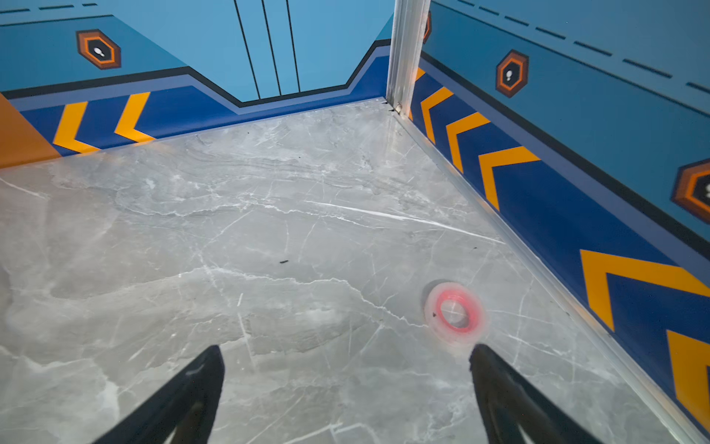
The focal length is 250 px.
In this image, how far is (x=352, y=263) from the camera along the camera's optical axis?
25.4 cm

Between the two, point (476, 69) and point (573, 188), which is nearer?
point (573, 188)

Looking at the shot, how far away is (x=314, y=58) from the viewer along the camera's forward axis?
42.2 centimetres

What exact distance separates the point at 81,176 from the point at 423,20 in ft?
1.793

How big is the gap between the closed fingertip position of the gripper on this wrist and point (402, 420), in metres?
0.121

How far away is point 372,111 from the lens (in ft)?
1.442

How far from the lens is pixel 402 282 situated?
24.1cm

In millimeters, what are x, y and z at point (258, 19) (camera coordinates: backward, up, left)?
(-366, 274, 133)

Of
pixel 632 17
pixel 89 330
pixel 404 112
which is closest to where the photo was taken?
pixel 632 17

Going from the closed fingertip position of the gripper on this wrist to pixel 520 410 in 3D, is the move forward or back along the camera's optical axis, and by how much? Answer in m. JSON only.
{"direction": "back", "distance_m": 0.026}

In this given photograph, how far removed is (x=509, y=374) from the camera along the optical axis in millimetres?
76

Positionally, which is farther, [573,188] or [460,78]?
[460,78]

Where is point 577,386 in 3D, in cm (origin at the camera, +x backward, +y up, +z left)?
(-18.7, -11.8, -17.2)

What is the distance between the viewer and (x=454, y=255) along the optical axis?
25.8 centimetres

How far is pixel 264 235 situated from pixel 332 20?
1.115 feet

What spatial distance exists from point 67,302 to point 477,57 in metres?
0.518

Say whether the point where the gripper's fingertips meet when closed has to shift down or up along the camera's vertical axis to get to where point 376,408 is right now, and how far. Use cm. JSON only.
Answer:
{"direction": "down", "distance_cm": 7.7}

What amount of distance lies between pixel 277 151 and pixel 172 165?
0.488ft

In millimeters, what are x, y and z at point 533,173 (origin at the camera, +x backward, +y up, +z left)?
(-290, 50, -216)

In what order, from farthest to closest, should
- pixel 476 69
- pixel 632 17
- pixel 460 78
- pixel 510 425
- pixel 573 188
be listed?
1. pixel 460 78
2. pixel 476 69
3. pixel 573 188
4. pixel 632 17
5. pixel 510 425

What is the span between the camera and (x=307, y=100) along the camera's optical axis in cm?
46.4

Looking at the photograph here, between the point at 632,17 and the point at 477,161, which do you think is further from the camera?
the point at 477,161

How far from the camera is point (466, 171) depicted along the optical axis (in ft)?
1.288

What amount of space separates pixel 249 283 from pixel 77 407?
139 millimetres

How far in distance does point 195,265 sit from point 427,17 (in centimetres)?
46.2

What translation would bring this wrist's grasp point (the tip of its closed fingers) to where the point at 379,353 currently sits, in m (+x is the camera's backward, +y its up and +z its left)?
(-0.108, -0.051, -0.024)

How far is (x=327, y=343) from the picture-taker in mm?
209
